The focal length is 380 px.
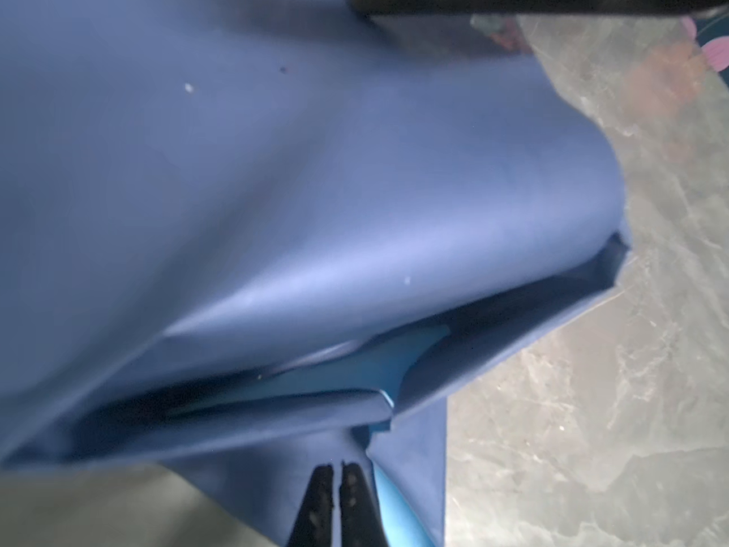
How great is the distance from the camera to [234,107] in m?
0.070

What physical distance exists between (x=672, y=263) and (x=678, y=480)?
0.133 meters

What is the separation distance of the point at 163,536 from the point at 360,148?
10.9 centimetres

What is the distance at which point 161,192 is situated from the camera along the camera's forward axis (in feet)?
0.200

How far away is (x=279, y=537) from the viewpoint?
0.111m

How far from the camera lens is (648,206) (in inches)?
11.10

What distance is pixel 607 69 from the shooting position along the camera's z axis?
33.1cm

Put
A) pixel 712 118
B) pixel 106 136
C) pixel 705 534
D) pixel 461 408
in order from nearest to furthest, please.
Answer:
1. pixel 106 136
2. pixel 461 408
3. pixel 705 534
4. pixel 712 118

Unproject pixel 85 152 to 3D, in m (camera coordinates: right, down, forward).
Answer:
(-0.046, -0.019, 0.060)

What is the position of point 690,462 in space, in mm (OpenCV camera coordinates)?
(168, 92, 210)

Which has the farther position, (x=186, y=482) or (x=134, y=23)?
(x=186, y=482)

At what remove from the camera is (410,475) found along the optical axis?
13.2cm

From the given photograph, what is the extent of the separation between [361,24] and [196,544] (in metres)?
0.135

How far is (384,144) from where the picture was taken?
77 mm

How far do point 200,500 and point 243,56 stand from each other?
110mm

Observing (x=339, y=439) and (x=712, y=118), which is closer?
(x=339, y=439)

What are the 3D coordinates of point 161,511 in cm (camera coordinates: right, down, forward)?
(-5.7, 6.2, 10.3)

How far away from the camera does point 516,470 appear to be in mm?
161

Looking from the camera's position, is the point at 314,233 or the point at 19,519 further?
the point at 19,519

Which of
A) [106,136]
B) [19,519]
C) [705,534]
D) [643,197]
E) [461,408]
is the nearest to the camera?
[106,136]

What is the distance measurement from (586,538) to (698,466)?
0.096m

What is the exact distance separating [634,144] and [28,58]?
364 millimetres

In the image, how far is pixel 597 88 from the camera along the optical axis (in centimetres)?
31.1
